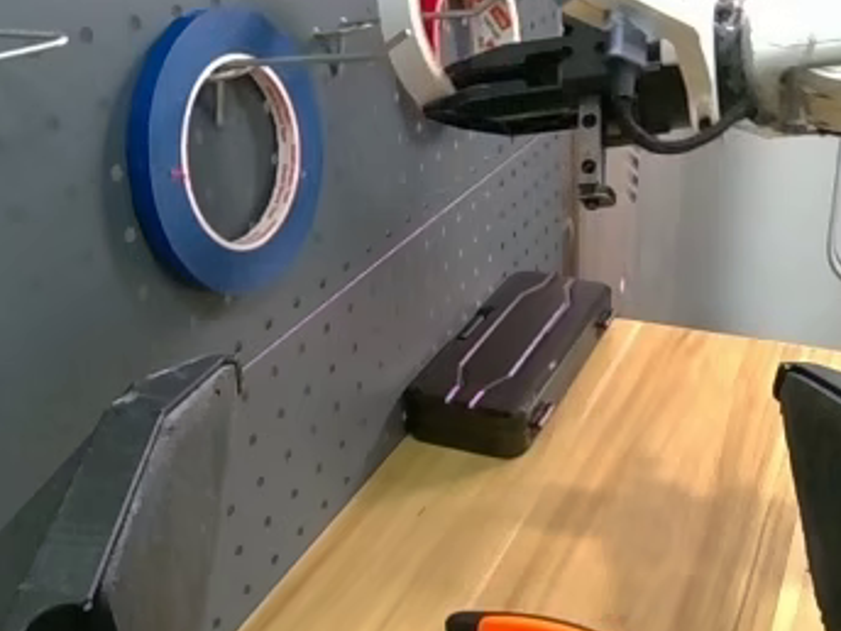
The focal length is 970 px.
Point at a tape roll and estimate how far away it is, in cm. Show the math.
Location: (204, 45)
Opposite edges: (224, 8), (224, 292)
Size in the image = 292 − 8 = 284 px
Real size ≈ 11.4 cm
Distance = focal length × real size / size in the image = 970 × 11.4 / 284 = 38.9 cm
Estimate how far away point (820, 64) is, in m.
0.360
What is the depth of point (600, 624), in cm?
45.3
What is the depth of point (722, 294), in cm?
104.0
